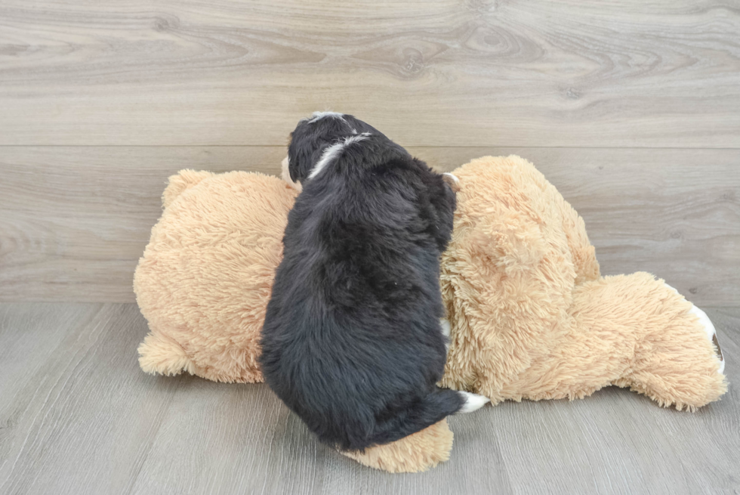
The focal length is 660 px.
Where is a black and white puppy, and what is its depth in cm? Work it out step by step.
Location: (360, 289)
Edges: (353, 117), (367, 446)
Size in the image = √((367 - 353)² + (446 - 117)²) = 329 px
Physical size ≈ 26.8 cm
Distance from the camera = focal length · physical size / size in the image = 660 · 26.8 / 329 = 53.8 cm
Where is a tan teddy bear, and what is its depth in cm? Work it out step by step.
Location: (482, 283)
Edges: (138, 265), (713, 333)
Size in the image = √((713 - 138)² + (333 - 265)²) = 579 px
Physical size ≈ 56.2 cm
Distance from the camera = focal length · physical size / size in the image = 660 · 56.2 / 579 = 64.1 cm
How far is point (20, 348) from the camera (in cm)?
74.7
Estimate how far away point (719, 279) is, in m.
0.82
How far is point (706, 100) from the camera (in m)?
0.73
